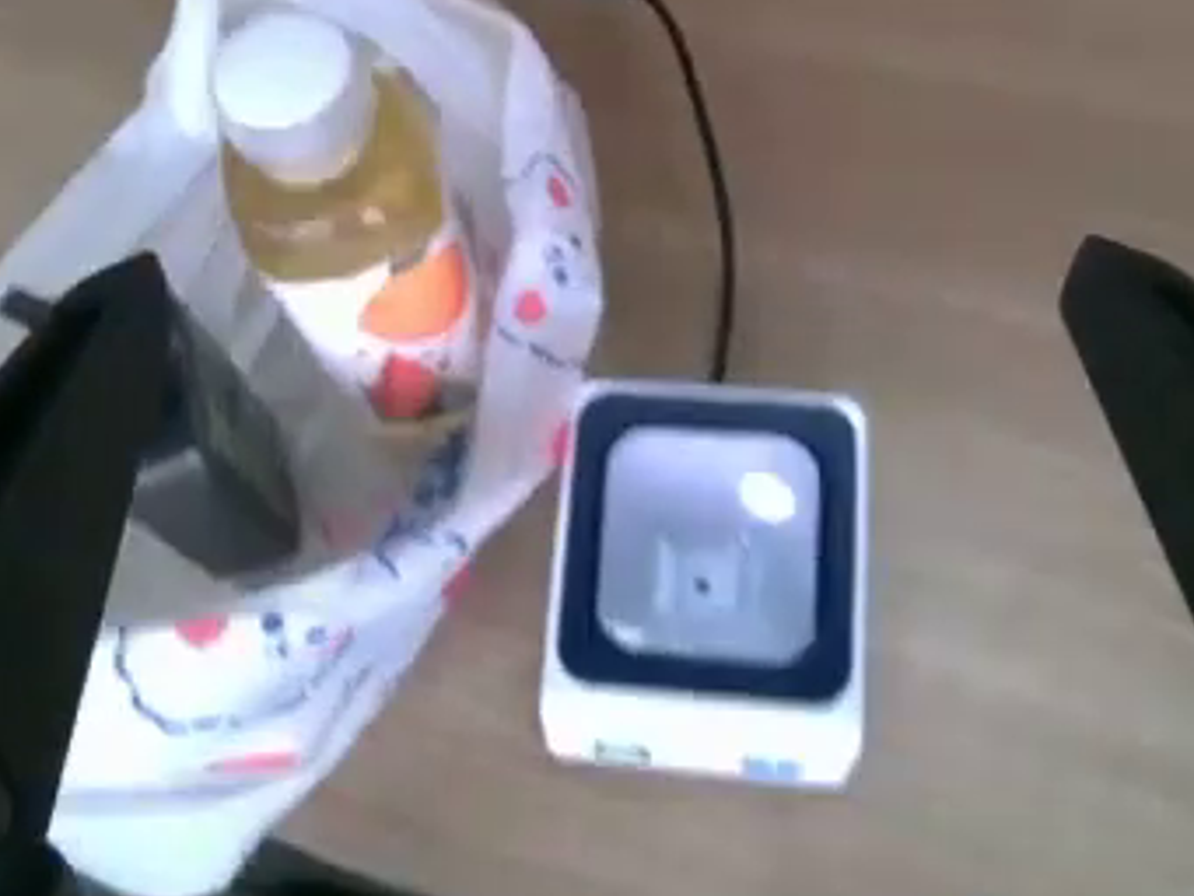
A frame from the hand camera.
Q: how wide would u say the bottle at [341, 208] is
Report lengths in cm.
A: Looks like 5.9 centimetres.
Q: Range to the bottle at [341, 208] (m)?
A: 0.305 metres or so.
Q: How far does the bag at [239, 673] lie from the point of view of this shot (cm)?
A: 30.4 centimetres, roughly.
